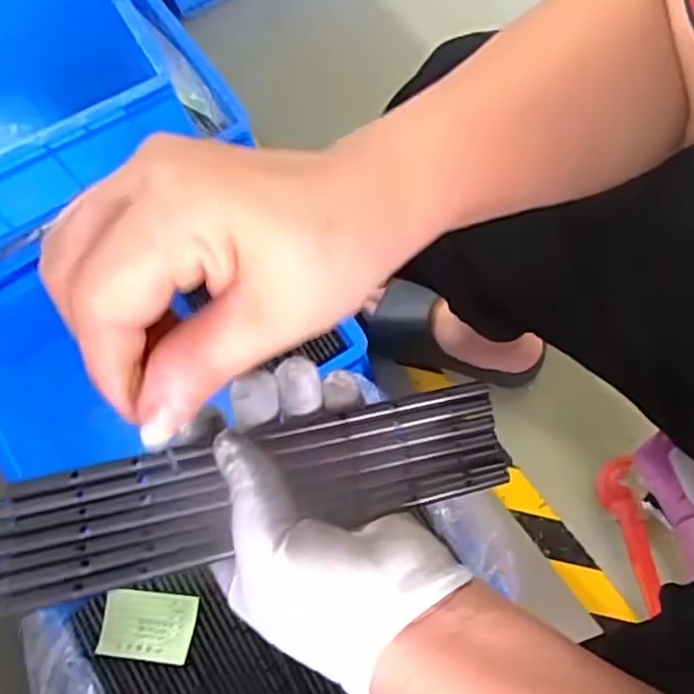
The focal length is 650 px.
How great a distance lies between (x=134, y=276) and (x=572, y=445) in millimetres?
669

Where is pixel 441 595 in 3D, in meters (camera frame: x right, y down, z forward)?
(0.037, 0.095, 0.228)

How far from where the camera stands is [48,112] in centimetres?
99.1

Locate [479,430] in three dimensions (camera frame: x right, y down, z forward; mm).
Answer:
(66, 42, 299)

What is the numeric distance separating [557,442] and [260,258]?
642mm

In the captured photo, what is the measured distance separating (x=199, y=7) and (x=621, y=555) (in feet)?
3.322

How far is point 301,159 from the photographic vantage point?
0.759 ft

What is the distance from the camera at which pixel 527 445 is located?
0.760 metres

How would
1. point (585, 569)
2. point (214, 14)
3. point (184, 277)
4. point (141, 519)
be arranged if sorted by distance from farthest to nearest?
point (214, 14), point (585, 569), point (141, 519), point (184, 277)

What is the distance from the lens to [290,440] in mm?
291

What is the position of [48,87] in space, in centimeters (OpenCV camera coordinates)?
(-37.5, -32.5, 98.8)

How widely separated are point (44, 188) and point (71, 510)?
0.640 meters

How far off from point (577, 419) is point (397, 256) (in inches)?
23.93

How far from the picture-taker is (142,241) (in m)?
0.204

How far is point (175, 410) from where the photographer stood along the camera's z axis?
221mm

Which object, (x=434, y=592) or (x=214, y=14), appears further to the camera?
(x=214, y=14)

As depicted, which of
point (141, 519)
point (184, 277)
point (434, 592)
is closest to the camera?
point (184, 277)

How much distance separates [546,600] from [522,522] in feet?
0.303

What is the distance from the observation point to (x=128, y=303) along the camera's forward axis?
8.15 inches

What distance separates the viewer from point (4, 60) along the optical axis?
97.1 cm

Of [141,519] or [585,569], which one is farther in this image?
[585,569]

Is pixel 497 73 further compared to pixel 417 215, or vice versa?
pixel 497 73

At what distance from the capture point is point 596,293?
0.422m
